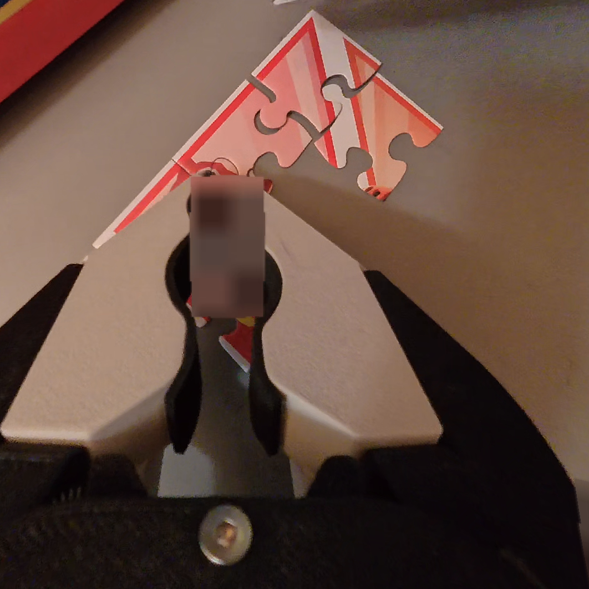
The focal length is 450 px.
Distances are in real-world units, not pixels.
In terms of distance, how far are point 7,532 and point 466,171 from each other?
17.1cm

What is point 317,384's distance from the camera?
2.98 inches

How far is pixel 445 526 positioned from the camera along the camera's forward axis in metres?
0.058

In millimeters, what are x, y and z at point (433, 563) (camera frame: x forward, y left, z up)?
(55, -14, -28)

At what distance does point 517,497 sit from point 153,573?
0.151 ft

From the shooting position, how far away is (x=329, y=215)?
0.159 metres

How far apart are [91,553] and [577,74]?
22.2cm

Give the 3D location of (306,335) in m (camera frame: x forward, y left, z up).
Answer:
(0.083, -0.002, -0.006)

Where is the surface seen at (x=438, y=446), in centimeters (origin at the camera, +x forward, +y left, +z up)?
(7.1, -2.0, -2.1)

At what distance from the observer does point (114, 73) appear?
0.141 meters

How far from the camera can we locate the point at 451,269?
0.556 ft

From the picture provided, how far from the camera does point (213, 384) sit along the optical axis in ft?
0.488

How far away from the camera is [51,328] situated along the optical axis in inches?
3.06

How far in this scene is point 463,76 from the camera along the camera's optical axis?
17.2 centimetres

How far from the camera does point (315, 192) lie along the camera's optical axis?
15.8 centimetres
